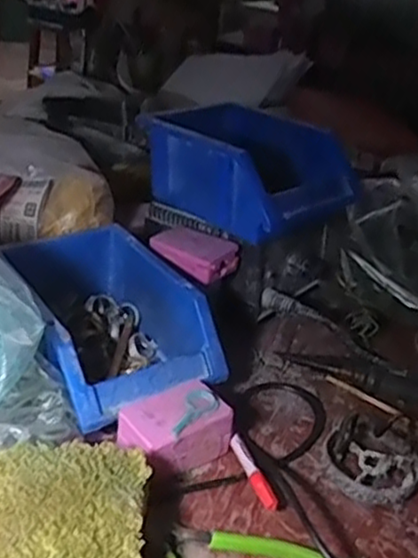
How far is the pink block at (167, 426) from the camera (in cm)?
47.7
